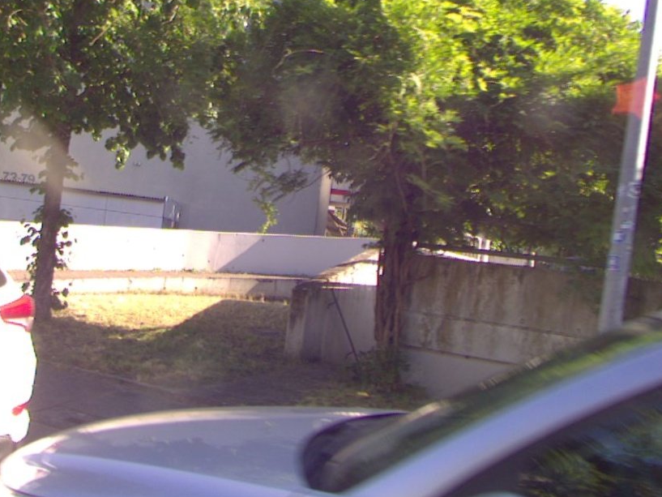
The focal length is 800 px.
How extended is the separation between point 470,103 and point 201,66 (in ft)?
9.01

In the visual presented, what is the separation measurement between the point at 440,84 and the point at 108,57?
14.1 ft

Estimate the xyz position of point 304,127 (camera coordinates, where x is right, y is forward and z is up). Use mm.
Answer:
(-311, 8701, 1256)

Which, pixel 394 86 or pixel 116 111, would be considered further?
pixel 116 111

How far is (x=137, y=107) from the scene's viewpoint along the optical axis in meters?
10.9

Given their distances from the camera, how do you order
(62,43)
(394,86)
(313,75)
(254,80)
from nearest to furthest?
(394,86) → (313,75) → (254,80) → (62,43)

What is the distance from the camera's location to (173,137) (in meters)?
10.2

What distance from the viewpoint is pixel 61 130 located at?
9.62m

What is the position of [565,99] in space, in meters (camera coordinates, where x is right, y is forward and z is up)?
(2.10, 7.67, 1.31)

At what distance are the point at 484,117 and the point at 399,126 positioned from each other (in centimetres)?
77

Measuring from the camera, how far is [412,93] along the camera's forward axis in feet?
23.6

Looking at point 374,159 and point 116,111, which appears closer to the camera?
point 374,159

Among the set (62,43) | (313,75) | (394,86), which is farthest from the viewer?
(62,43)

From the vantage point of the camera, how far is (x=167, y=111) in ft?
30.9

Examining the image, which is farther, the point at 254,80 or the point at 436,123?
the point at 254,80

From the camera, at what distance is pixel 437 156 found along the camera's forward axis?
7477 mm

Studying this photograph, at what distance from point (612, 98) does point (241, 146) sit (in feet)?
14.7

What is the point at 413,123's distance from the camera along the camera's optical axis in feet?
22.2

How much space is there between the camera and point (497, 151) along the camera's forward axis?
9.22m

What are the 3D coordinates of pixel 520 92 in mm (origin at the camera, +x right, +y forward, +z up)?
(1631, 7329, 1315)

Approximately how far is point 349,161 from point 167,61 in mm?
2515

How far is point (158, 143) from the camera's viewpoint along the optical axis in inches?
398

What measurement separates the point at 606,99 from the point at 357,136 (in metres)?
2.43
